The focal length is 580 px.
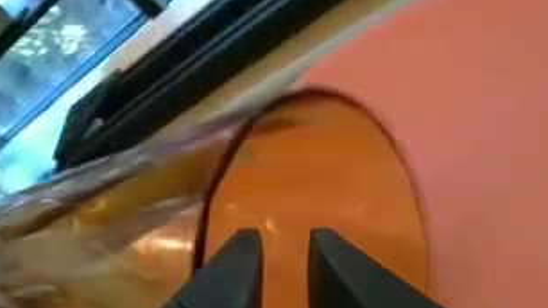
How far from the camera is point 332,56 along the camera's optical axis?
0.260 m

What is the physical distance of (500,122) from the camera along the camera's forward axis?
0.190 metres

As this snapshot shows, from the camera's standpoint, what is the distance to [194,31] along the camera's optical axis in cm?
40.5

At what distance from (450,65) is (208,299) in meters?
0.166

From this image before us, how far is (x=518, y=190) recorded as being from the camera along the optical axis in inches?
6.89

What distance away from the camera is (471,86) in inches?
7.98

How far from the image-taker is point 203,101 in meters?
0.366

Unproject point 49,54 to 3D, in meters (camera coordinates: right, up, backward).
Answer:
(-1.243, 0.548, -3.102)

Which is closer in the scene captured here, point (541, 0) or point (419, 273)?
point (419, 273)

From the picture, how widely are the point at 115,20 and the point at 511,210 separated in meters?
3.099

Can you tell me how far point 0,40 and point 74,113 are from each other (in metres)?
1.316

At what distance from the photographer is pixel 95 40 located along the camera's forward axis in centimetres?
308.9

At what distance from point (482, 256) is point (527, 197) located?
0.021m

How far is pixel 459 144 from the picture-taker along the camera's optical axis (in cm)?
19.7

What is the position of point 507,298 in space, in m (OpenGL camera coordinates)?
(0.062, -0.039, -0.160)

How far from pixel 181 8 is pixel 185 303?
45.5 cm

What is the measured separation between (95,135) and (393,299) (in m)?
0.365

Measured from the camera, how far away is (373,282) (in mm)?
82

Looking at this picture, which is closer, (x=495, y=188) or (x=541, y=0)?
(x=495, y=188)

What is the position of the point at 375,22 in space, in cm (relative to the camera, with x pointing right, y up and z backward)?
(4.3, 5.7, -25.4)
